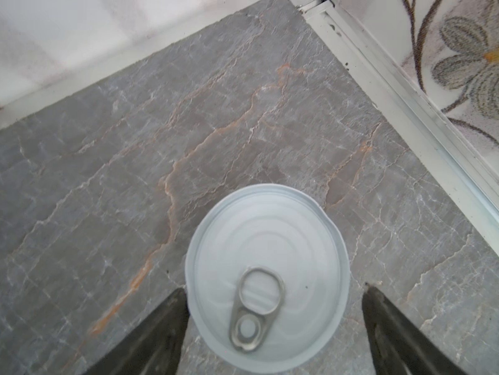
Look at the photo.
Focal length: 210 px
how far do my fingers have to go to hit the lid seen at <268, 228>, each way
Give it in mm. 2 mm left; 22 mm up; 19 mm forward
